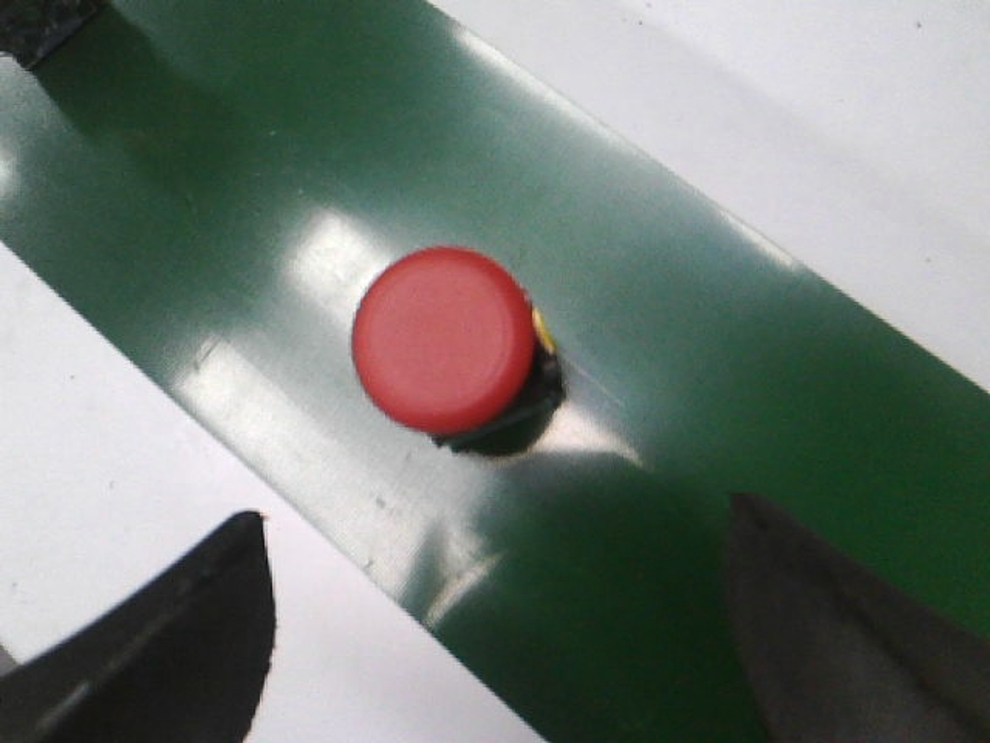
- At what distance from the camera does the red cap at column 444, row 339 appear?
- It's about 13.9 centimeters away.
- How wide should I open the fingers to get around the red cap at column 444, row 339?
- roughly 3.4 centimeters
